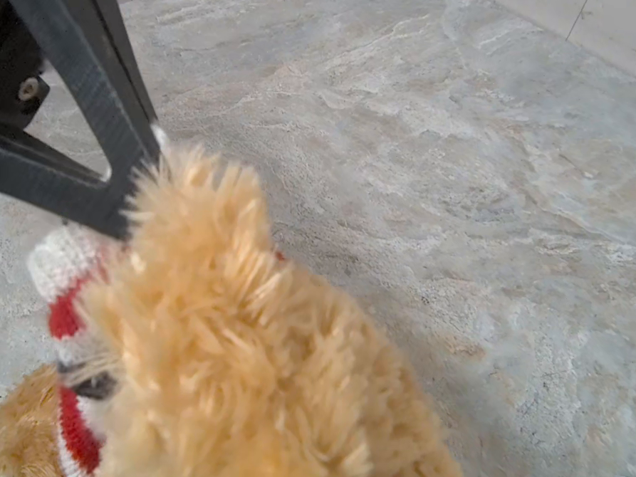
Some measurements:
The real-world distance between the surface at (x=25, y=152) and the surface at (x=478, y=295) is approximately 33 cm.
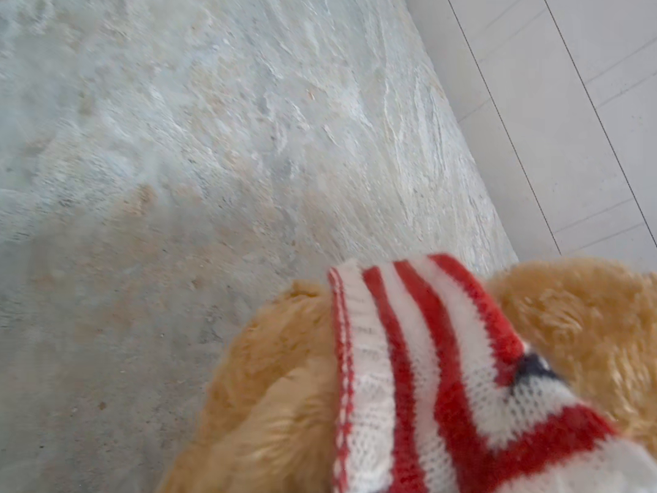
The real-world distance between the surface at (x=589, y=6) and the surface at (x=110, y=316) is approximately 71 cm.
